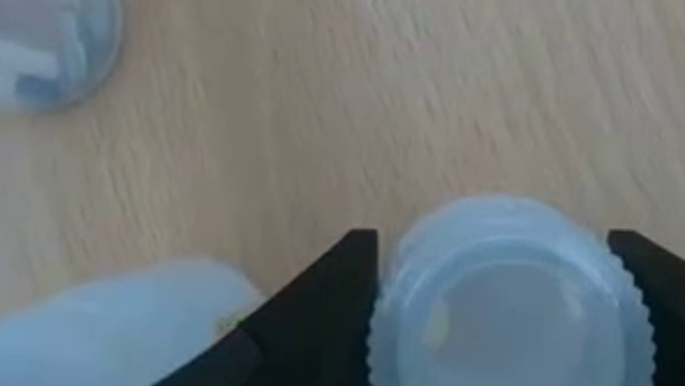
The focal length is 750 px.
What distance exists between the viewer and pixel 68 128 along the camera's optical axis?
0.156 meters

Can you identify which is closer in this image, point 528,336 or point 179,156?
point 528,336

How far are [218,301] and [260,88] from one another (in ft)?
0.136

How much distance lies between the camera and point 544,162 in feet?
0.468

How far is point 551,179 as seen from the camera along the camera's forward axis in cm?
14.3

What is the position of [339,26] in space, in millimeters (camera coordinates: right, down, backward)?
(0, -33, -147)

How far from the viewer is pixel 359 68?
14.7cm

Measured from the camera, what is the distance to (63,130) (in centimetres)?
15.6

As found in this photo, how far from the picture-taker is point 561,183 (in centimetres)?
14.2

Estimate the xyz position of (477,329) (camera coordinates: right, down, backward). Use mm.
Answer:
(15, 14, -80)

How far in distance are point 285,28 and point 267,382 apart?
9.7 cm

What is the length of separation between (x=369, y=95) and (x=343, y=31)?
0.045ft

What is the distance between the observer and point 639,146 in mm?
140

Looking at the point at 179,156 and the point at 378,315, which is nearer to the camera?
the point at 378,315

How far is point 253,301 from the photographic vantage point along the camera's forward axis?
14.8 centimetres

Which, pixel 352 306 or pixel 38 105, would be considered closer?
pixel 352 306

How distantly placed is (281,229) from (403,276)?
71 millimetres

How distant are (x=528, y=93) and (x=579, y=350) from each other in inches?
2.90

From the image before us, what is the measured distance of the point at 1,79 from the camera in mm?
132

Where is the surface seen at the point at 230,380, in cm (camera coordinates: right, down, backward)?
(-0.9, 1.6, -6.6)

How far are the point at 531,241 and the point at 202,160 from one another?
89mm
